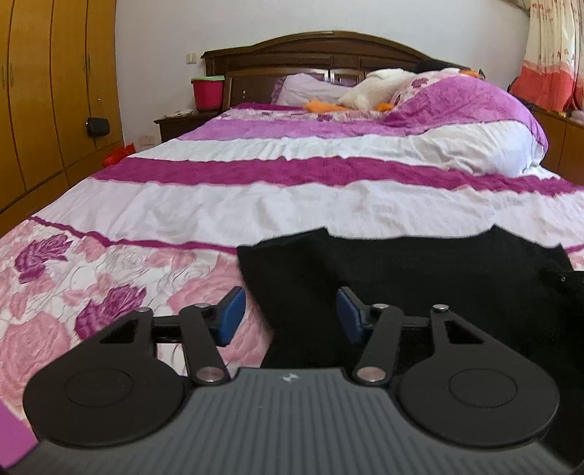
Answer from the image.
**Question:** Of the spot at [228, 69] and the spot at [465, 182], is the latter farther from the camera?
**Answer:** No

**Question:** Locate a black cardigan with one point.
**Answer:** [419, 278]

**Question:** Is the spot at [440, 359] nearer the camera than the spot at [345, 70] is?
**Answer:** Yes

**Question:** What is the depth value of the dark headboard @ [310, 51] in centimetres?
**Answer:** 170.8

**Question:** Locate a red bucket and estimate the distance from the camera (centimetres).
**Answer:** [207, 93], 173.6 cm

